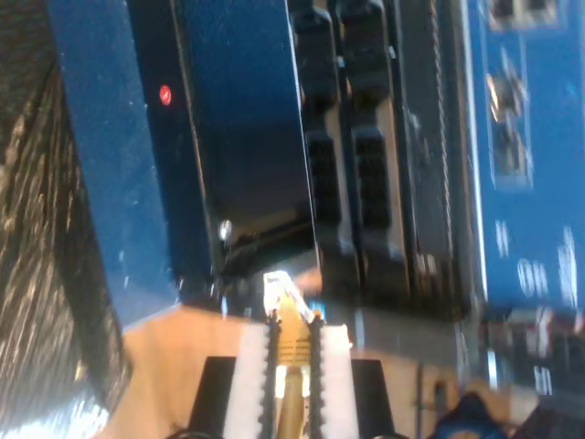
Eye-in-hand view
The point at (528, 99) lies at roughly 9 inches from the camera.
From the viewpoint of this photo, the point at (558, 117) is 9 inches away.
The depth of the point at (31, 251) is 11 inches.
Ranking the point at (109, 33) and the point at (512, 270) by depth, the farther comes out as the point at (109, 33).
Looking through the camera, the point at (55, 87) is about 11 inches away.
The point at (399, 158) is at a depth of 10 inches.
